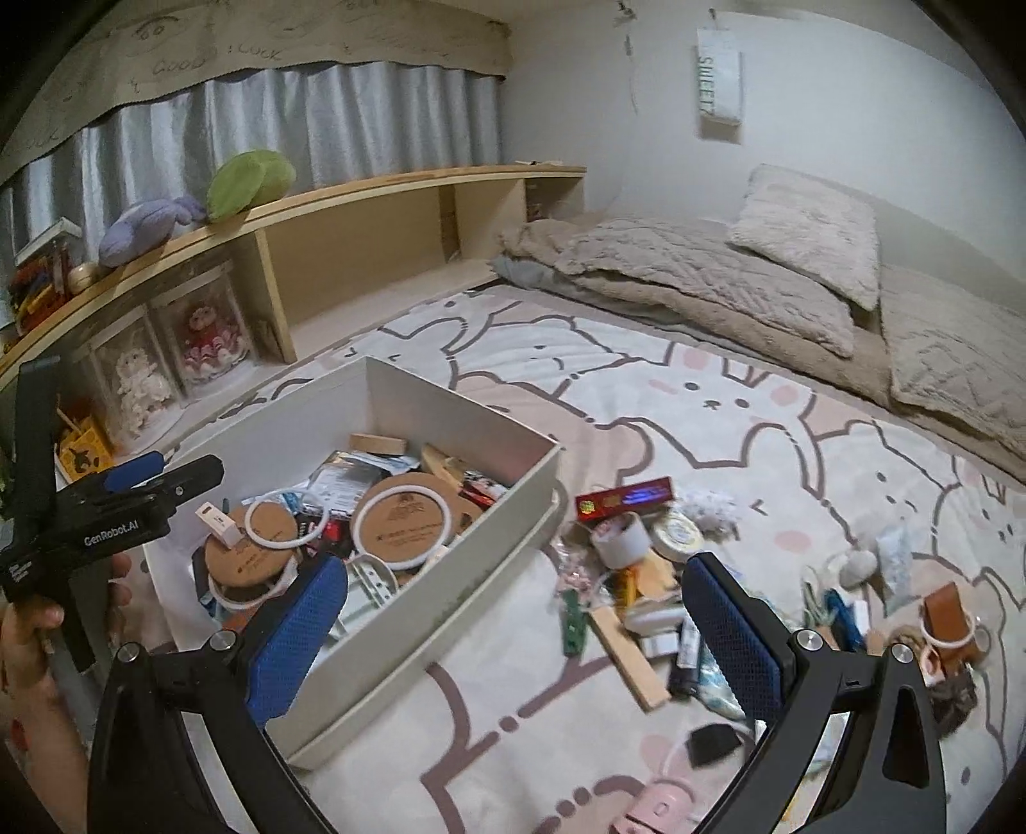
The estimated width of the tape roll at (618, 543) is 1.7 inches.
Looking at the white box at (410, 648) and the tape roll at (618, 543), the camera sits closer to the white box.
